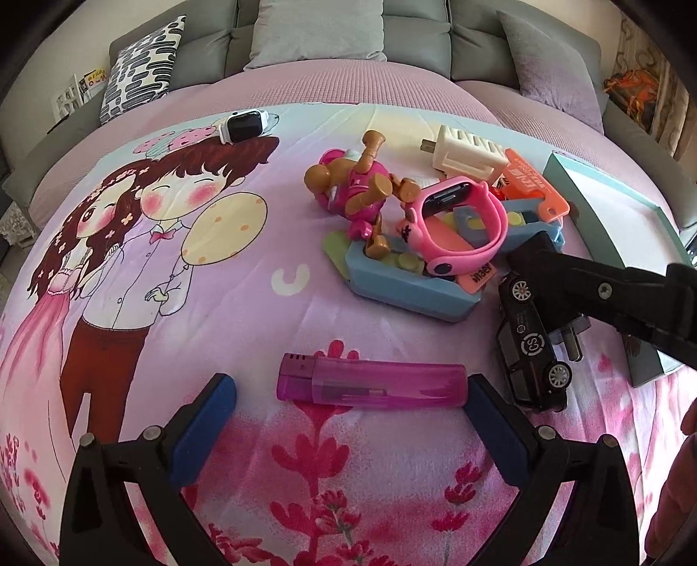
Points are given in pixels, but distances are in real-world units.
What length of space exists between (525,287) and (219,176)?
0.227 m

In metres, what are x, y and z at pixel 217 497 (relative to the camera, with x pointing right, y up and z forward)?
(-0.054, -0.082, 0.079)

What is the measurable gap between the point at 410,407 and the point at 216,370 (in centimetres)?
8.7

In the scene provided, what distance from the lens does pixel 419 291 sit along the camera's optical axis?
0.389ft

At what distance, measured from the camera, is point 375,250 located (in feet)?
0.398

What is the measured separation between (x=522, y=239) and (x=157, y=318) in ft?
0.701

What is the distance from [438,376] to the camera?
10.4 centimetres

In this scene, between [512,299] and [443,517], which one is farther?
[512,299]

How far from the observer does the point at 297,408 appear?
103mm

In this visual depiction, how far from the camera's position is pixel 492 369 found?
4.39 inches

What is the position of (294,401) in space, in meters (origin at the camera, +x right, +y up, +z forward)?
(-0.022, -0.042, 0.105)

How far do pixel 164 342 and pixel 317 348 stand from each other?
0.271 ft

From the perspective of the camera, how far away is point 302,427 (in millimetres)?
99

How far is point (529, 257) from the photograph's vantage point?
0.112 m

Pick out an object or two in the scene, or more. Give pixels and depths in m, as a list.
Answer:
- car [529,344]: 0.095 m
- blue tray [404,288]: 0.120 m
- translucent purple lighter [370,385]: 0.101 m
- white smartwatch [245,124]: 0.214 m

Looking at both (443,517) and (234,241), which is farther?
(234,241)

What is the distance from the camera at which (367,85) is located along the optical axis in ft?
1.152

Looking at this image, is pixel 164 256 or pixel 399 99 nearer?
pixel 164 256
